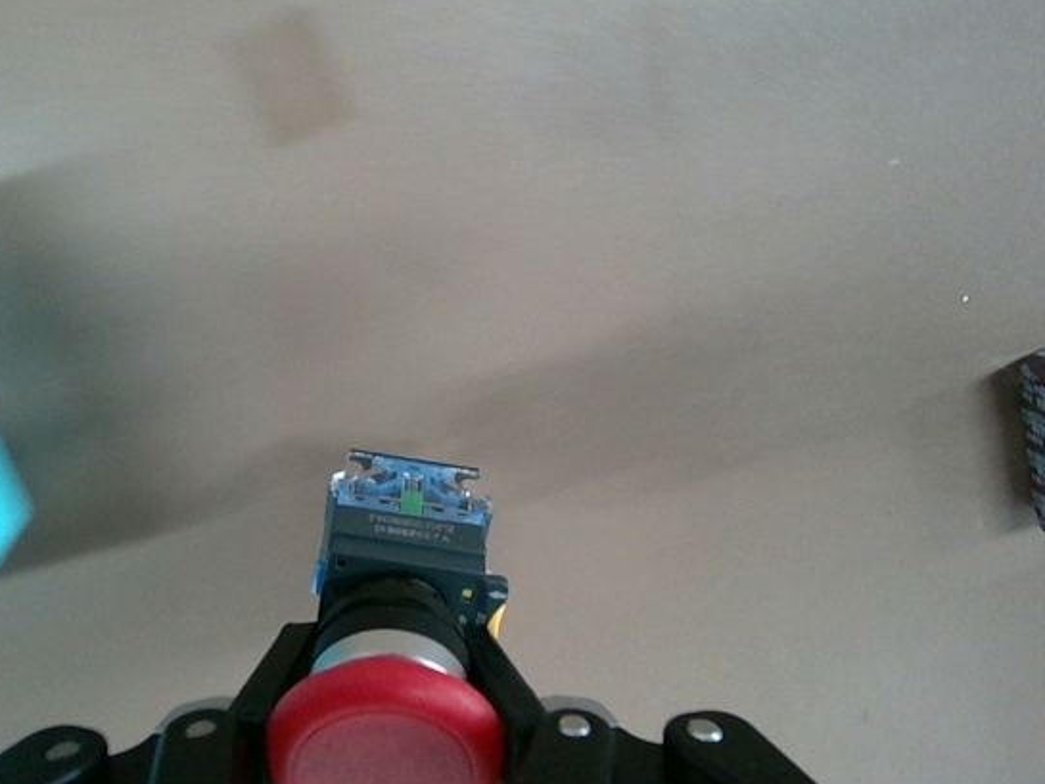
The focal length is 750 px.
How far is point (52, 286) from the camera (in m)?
0.20
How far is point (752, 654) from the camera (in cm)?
26.0
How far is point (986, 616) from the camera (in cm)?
26.3
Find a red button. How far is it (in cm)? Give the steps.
Location: (386, 748)
Opposite edges: (269, 746), (503, 746)
Apparent span = 503 - 269 = 234 px
Actual span ≈ 3.6 cm
Distance = focal length · actual span / apparent span = 750 · 3.6 / 234 = 11.5 cm
